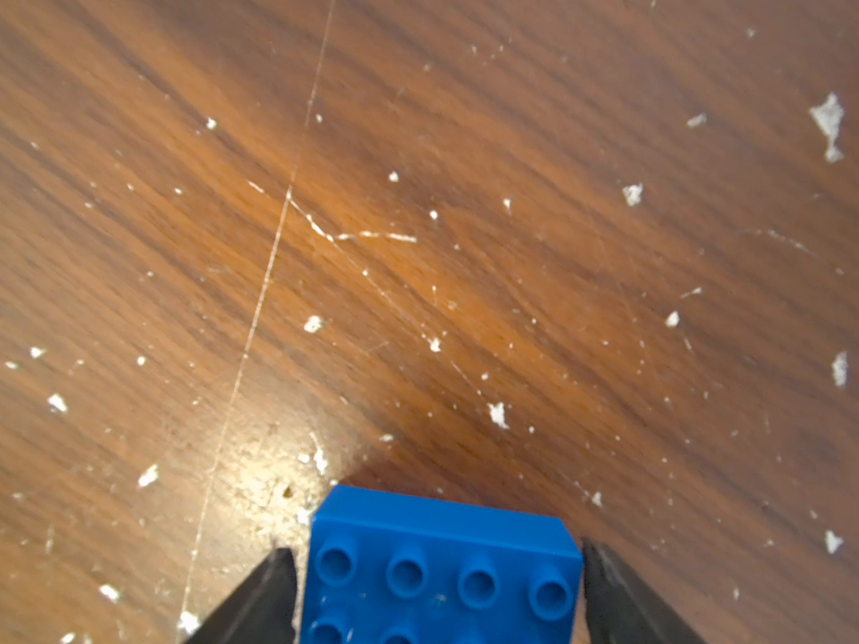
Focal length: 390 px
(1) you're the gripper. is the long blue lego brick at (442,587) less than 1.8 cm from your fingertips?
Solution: Yes.
